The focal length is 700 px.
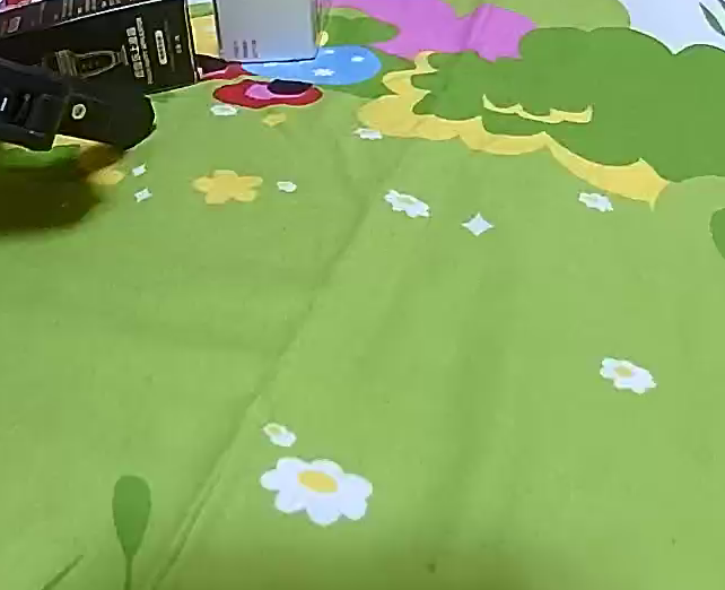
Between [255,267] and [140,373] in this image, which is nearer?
[140,373]

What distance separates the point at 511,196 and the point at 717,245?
0.212 feet

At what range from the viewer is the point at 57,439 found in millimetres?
137

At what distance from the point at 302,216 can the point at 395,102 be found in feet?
0.242

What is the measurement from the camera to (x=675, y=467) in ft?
0.436

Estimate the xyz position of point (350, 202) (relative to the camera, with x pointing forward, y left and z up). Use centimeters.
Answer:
(19.7, 0.3, 2.6)

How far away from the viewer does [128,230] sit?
19.0cm

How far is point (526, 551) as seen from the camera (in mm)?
120

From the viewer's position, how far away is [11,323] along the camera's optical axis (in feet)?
0.536

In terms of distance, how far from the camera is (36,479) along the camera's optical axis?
130 mm

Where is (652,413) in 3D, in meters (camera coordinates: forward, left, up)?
(0.143, -0.064, -0.024)

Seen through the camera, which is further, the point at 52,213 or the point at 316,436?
the point at 52,213

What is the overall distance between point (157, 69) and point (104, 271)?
4.22 inches

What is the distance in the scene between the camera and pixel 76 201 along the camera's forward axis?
0.202 meters

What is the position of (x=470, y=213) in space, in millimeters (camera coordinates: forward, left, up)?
(194, -30, 23)

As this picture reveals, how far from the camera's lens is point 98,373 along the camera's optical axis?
0.151m

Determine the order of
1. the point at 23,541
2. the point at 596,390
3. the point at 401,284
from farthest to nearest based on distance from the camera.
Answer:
1. the point at 401,284
2. the point at 596,390
3. the point at 23,541

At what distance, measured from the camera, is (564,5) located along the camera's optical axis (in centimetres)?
29.5

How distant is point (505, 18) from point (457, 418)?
8.60 inches

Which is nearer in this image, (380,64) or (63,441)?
(63,441)

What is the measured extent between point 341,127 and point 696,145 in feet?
0.417

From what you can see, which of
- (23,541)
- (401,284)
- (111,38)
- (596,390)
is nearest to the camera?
(23,541)

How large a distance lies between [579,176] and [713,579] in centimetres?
13.2
